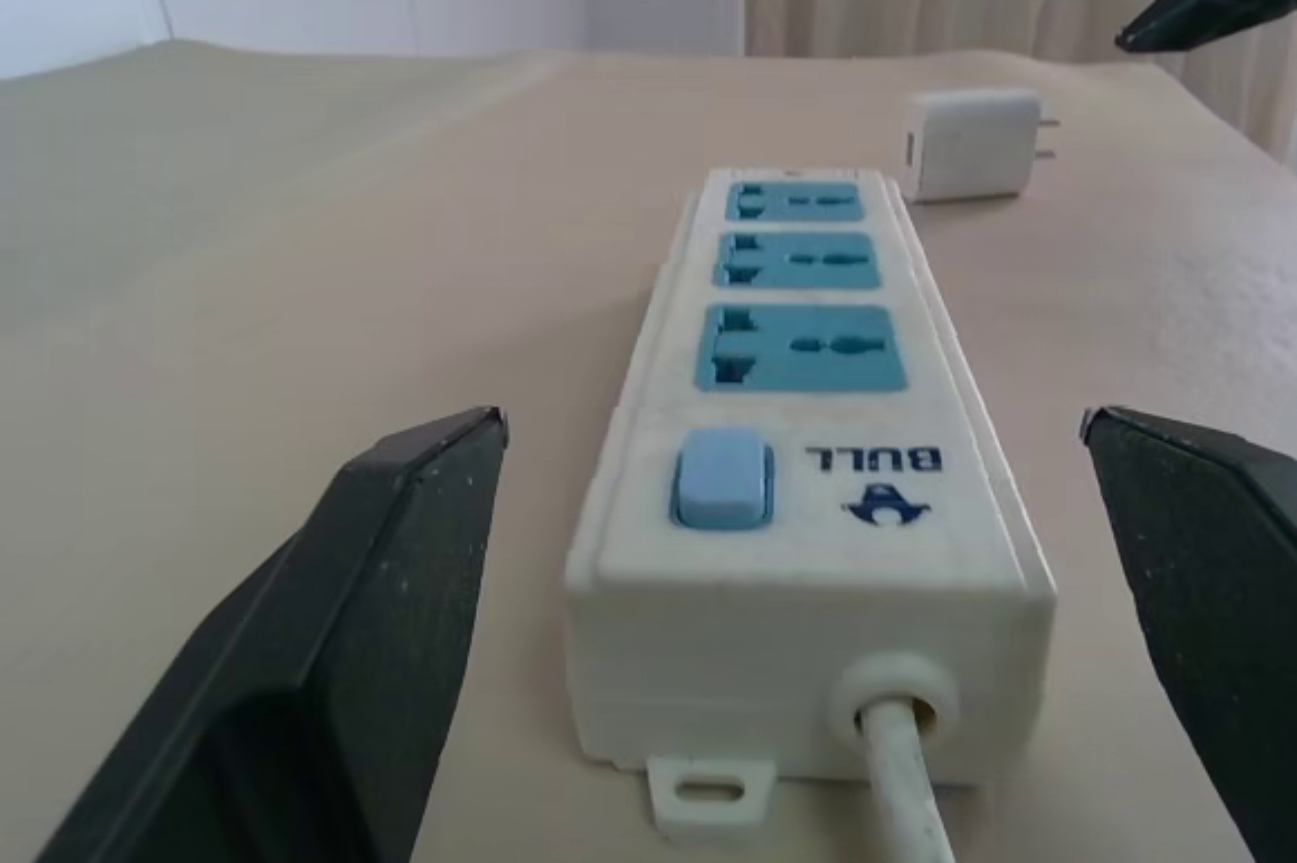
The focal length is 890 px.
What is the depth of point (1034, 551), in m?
0.104
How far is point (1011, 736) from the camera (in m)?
0.108
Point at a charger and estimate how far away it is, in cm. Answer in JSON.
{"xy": [971, 144], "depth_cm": 31.7}
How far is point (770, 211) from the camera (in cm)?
21.6
